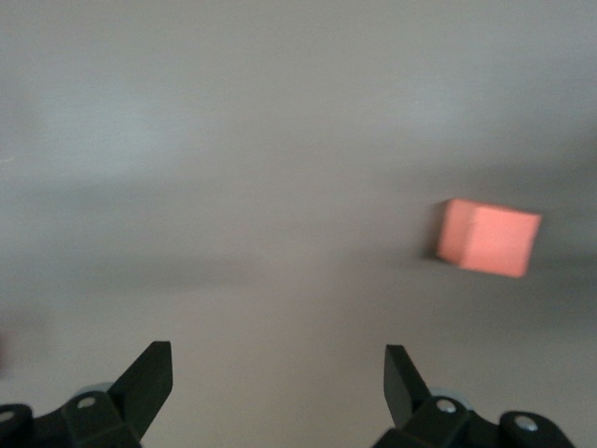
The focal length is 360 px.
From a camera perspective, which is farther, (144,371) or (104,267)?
(104,267)

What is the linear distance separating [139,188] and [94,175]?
0.162 ft

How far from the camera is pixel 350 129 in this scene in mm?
370

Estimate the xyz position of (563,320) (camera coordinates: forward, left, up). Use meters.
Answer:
(0.409, -0.300, -0.106)

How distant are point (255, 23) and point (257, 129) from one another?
100mm

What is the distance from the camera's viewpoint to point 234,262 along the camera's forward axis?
0.40m

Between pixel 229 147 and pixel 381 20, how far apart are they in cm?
19.6

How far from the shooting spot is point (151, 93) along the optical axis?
366 mm

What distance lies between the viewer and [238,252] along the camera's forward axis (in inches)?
15.71

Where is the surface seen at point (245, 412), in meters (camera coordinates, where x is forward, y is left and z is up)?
(0.440, 0.068, -0.225)

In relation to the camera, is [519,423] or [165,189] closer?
[519,423]

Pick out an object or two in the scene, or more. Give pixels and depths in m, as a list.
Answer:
- orange block (487,237): 0.330 m

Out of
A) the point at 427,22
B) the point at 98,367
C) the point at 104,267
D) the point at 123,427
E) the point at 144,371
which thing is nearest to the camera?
the point at 123,427

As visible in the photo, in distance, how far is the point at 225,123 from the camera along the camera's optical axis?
1.218ft

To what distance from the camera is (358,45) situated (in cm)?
35.4

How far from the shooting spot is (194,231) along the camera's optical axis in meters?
0.40

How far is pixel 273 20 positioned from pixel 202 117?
0.12 m

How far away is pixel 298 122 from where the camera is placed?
0.37 m
